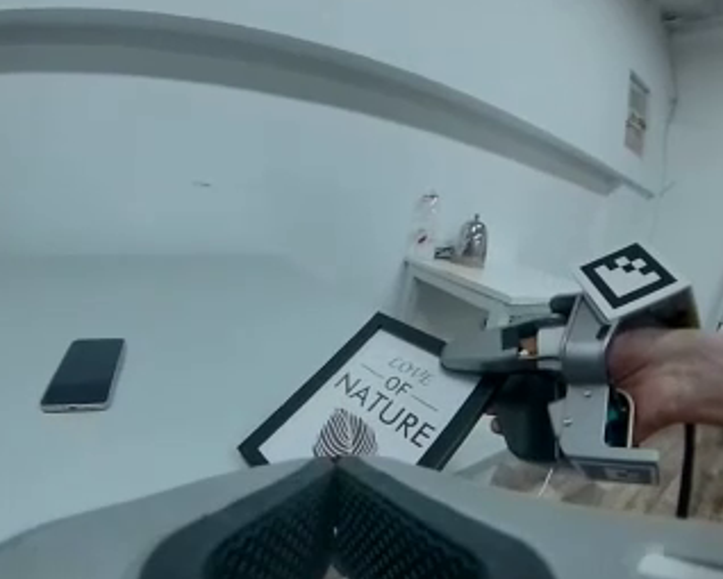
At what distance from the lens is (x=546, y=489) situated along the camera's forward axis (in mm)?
1295

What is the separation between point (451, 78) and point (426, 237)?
2.235 ft

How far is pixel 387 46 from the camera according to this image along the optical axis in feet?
3.553

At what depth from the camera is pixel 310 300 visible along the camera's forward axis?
802 millimetres

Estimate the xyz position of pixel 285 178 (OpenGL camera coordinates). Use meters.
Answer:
(-0.276, 0.412, -1.209)

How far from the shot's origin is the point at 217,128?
104.9cm

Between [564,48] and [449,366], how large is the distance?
6.866 ft

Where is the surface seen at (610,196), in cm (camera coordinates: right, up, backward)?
(190.1, 71.2, -229.2)

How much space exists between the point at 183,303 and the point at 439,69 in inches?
49.04

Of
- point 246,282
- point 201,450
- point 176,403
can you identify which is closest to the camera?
point 201,450

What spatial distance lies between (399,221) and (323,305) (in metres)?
0.819

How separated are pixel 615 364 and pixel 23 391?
569mm

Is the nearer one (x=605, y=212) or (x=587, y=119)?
(x=587, y=119)

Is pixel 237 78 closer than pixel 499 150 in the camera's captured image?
Yes

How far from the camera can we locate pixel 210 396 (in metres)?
0.379

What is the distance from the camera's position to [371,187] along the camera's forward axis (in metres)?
1.380

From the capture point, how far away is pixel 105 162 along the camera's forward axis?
2.984 ft

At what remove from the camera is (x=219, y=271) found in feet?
3.103

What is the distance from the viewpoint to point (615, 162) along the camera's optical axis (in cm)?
197.4

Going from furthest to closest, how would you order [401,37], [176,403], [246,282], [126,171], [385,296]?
[385,296] > [401,37] > [126,171] > [246,282] > [176,403]

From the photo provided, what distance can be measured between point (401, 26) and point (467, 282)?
98.0 centimetres

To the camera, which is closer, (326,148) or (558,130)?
(326,148)

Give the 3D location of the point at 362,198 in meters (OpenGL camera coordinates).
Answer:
(0.007, 0.372, -1.377)
